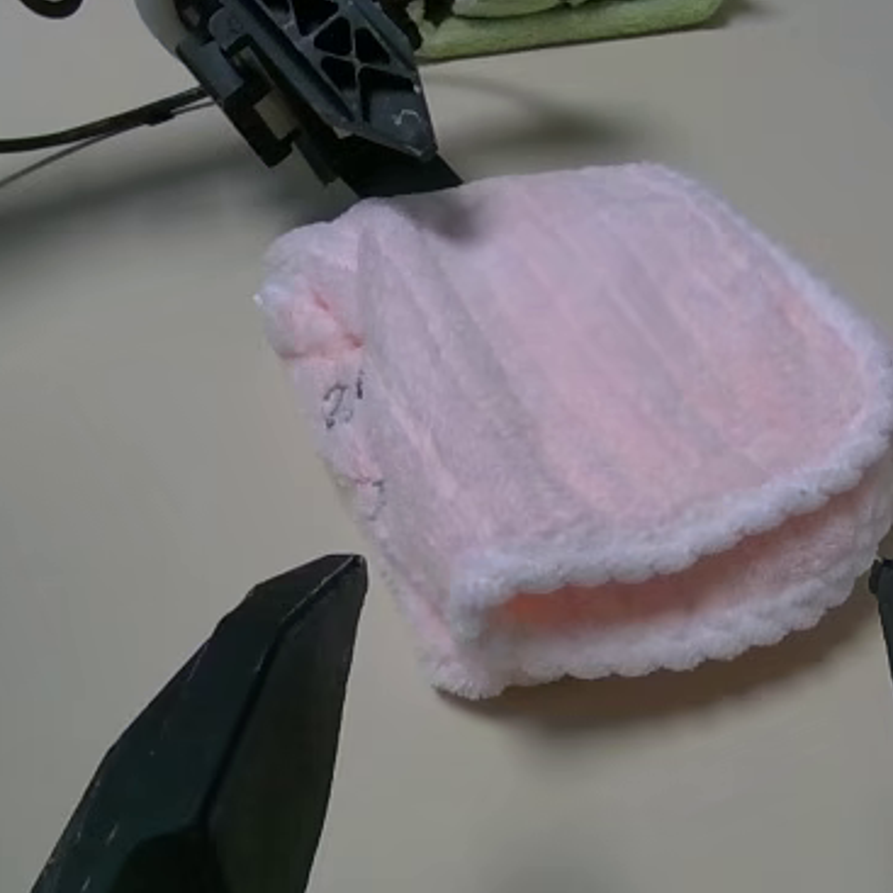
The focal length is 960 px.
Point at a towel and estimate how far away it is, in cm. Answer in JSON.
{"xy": [621, 446], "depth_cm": 20.6}
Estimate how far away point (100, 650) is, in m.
0.216
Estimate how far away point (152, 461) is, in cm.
26.0
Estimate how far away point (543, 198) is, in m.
0.275
